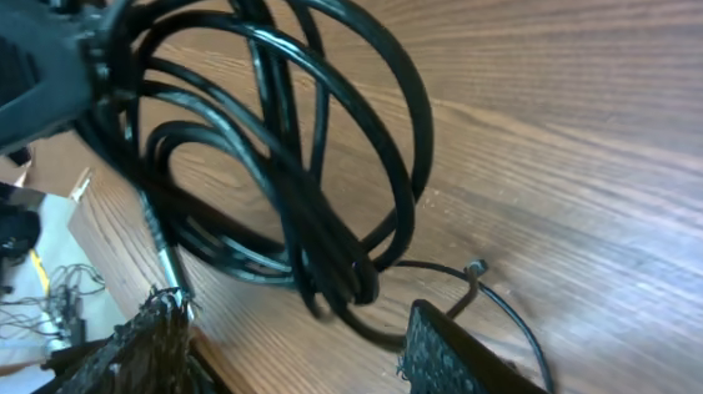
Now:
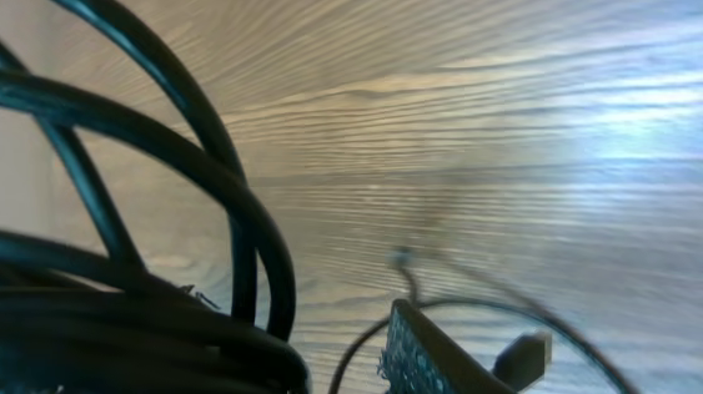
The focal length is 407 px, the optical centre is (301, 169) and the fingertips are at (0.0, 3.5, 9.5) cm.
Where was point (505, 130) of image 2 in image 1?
[572, 195]
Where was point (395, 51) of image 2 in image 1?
[509, 94]
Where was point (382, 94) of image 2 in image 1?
[481, 123]
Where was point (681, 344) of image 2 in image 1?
out of view
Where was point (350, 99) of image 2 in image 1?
[451, 115]
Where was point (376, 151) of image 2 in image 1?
[453, 166]
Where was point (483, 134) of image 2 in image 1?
[552, 191]
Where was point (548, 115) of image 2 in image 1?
[614, 199]
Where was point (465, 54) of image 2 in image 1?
[568, 122]
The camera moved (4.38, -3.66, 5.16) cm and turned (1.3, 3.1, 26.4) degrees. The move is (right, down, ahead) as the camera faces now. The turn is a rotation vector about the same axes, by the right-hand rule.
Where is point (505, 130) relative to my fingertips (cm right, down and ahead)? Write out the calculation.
Match in image 1: (572, 195)
Lens distortion: small
Without the rotation = (572, 195) rotated by (-1.3, -3.1, -26.4) degrees = (528, 89)
Disparity in y = 89 − 130 = -41 px
Pixels from centre = 89 − 169 = -80 px
Depth = (focal length × move down − pixels from centre × move ahead) / disparity = (407 × (-3.66) − (-80) × 5.16) / (-41) = (-1489.62 − (-412.8)) / (-41) = -1076.82 / (-41) = 26.3 cm
Right of the camera = (x − centre x) × depth / focal length = (505 − 301) × 26.3 / 407 = 13.2 cm
Down from the camera = (y − centre y) × depth / focal length = (130 − 169) × 26.3 / 407 = -2.5 cm
Offset = (right, down, depth) − fingertips = (13.2, -2.5, 26.3) − (0.0, 3.5, 9.5) = (13.2, -6.0, 16.8) cm
Between the fingers? no
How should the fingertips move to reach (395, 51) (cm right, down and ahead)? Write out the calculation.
Match in image 1: (509, 94)
Lens distortion: small
Without the rotation = (509, 94) rotated by (-1.3, -3.1, -26.4) degrees = (431, 28)
Disparity in x = 431 − 395 = 36 px
Pixels from centre = 431 − 301 = 130 px
Depth = (focal length × move right − pixels from centre × move ahead) / disparity = (407 × 4.38 − 130 × 5.16) / 36 = (1782.66 − 670.8) / 36 = 1111.86 / 36 = 30.9 cm
Right of the camera = (x − centre x) × depth / focal length = (395 − 301) × 30.9 / 407 = 7.1 cm
Down from the camera = (y − centre y) × depth / focal length = (51 − 169) × 30.9 / 407 = -9.0 cm
Offset = (right, down, depth) − fingertips = (7.1, -9.0, 30.9) − (0.0, 3.5, 9.5) = (7.1, -12.5, 21.4) cm
Between the fingers? no
